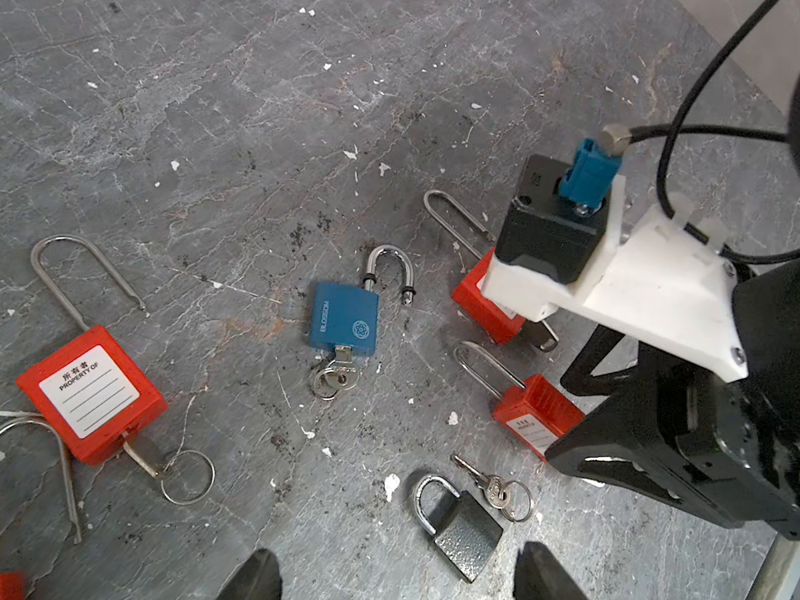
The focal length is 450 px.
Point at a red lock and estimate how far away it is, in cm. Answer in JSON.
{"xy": [86, 386], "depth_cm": 19.6}
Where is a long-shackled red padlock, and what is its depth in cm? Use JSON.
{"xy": [500, 328], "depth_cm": 27.9}
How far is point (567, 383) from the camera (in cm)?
25.8
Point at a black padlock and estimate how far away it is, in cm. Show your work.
Location: (469, 533)
Edge pixels: (433, 541), (478, 502)
Size in pixels = sqrt((478 - 433)**2 + (541 - 502)**2) = 60 px
Real size ~ 3.0 cm
Depth = focal length * real size / size in pixels = 450 * 3.0 / 60 = 22.5 cm
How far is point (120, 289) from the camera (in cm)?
23.5
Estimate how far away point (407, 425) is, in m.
0.255
